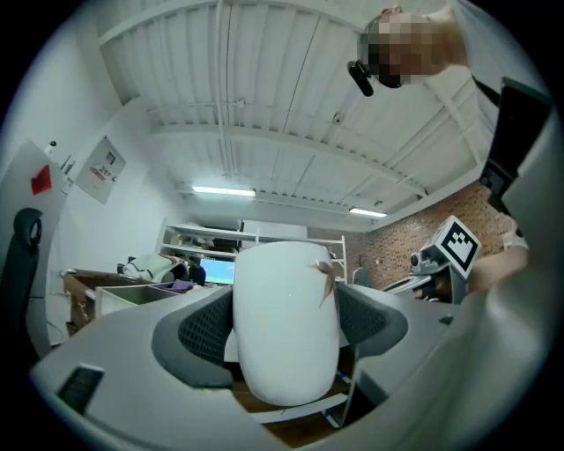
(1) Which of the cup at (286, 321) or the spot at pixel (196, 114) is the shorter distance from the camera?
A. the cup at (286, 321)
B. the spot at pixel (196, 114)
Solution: A
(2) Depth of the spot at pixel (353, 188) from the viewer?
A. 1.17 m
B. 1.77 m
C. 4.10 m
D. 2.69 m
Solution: D
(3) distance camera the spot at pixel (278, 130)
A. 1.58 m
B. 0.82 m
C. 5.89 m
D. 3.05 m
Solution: A
